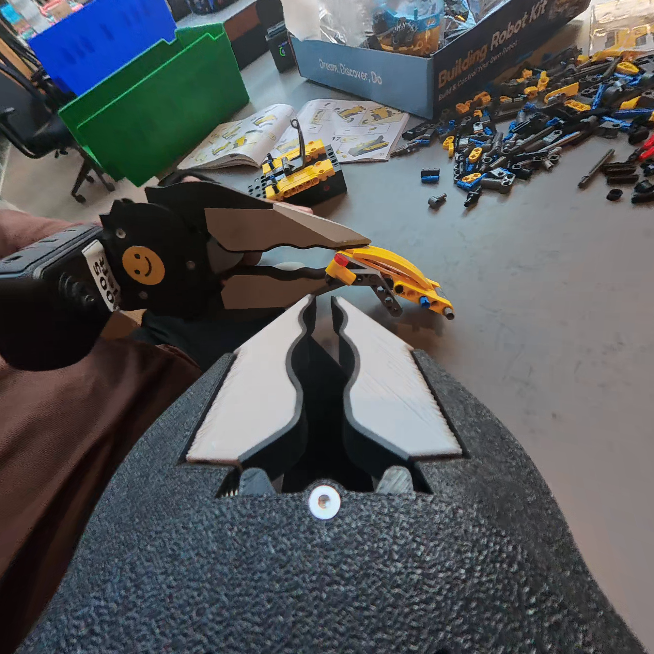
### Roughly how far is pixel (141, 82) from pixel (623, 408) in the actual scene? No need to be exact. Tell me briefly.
Straight line: 64 cm.

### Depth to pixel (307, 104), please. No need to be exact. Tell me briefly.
About 40 cm.

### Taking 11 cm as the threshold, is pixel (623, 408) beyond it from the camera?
Yep

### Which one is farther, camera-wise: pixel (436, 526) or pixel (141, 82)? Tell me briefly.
Pixel (141, 82) is further away.

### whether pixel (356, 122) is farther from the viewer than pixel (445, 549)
Yep

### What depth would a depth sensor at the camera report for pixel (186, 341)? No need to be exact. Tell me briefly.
The camera is 39 cm from pixel (186, 341).

